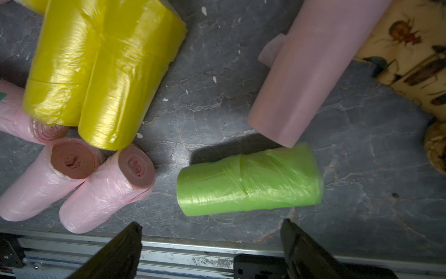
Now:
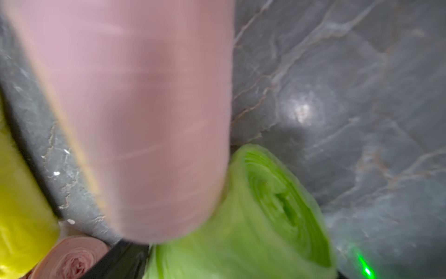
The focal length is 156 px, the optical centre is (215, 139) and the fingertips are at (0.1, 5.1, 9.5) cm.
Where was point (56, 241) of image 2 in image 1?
[131, 142]
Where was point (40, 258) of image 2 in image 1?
[121, 148]
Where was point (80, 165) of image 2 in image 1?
[187, 103]
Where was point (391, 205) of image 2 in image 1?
[332, 194]
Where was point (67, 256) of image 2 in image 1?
[132, 156]
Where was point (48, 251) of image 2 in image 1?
[124, 146]
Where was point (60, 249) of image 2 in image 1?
[129, 149]
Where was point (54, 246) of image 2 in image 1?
[127, 145]
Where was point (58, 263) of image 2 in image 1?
[129, 157]
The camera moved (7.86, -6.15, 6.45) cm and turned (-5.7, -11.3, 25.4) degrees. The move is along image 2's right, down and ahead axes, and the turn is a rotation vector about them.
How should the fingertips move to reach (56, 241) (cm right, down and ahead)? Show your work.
Same point in image 1: (131, 142)
Lens distortion: small
With the camera's turn undone = (131, 142) rotated by (5.7, 11.3, -25.4) degrees = (172, 154)
Parallax in x = 172 - 56 = 116 px
Pixels from centre = 172 - 215 = -43 px
Depth = (focal length * move right - pixels from centre * move ahead) / parallax = (156 * 7.86 - (-43) * 6.45) / 116 = (1226.16 - (-277.35)) / 116 = 1503.51 / 116 = 13.0 cm
Right of the camera: about -13.2 cm
Down from the camera: about 7.9 cm
From the fingertips = (right, down, depth) - fingertips = (-13.2, 7.9, 13.0) - (0.1, 5.1, 9.5) = (-13.3, 2.8, 3.5) cm
If I closed now, would that point be between the fingertips? no
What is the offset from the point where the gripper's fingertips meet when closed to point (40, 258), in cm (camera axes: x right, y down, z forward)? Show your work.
Same point in image 1: (121, 148)
Lens distortion: small
With the camera's turn undone = (121, 148) rotated by (5.7, 11.3, -25.4) degrees = (167, 162)
Parallax in x = 167 - 40 = 127 px
Pixels from centre = 167 - 215 = -48 px
Depth = (focal length * move right - pixels from centre * move ahead) / parallax = (156 * 7.86 - (-48) * 6.45) / 127 = (1226.16 - (-309.6)) / 127 = 1535.76 / 127 = 12.1 cm
Right of the camera: about -13.5 cm
Down from the camera: about 8.6 cm
From the fingertips = (right, down, depth) - fingertips = (-13.5, 8.6, 12.1) - (0.1, 5.1, 9.5) = (-13.6, 3.5, 2.6) cm
If I closed now, would that point be between the fingertips? no
